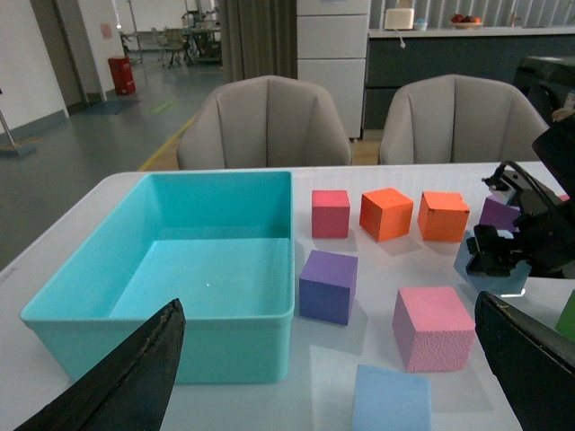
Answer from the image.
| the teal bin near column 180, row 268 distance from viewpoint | 20.3 in |
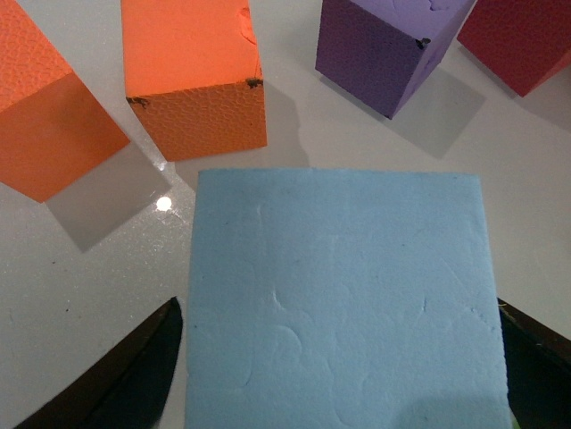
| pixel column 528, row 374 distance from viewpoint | 3.2 in |
